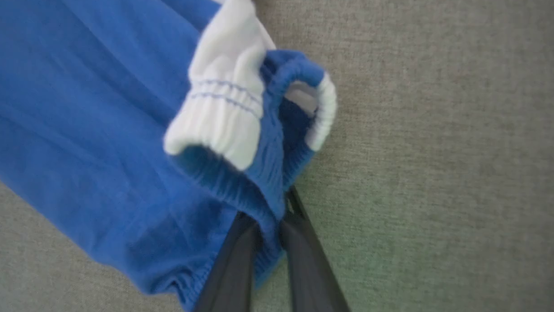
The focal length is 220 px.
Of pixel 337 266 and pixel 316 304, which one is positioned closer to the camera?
pixel 316 304

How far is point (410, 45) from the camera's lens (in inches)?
4.03

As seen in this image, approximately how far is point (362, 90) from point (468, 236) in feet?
0.257

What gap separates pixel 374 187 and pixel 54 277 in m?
0.185

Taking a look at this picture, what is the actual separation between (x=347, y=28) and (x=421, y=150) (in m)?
0.066

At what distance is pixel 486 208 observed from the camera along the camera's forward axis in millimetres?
95

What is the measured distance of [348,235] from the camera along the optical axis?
0.332ft

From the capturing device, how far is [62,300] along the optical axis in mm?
123

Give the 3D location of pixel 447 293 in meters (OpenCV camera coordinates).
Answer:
(0.075, 0.060, 0.096)

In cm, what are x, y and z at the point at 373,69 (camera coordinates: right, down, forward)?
(4.4, -4.0, 10.3)

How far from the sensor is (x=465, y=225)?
9.6cm

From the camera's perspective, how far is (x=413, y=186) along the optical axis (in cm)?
9.9

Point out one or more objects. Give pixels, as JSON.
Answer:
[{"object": "gathered waistband", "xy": [273, 143]}]

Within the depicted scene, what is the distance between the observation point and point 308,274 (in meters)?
0.060

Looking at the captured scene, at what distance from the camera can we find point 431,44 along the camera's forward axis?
0.102m

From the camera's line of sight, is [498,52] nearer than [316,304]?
No

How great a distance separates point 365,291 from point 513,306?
0.065 m

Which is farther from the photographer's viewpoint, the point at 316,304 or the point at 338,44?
the point at 338,44
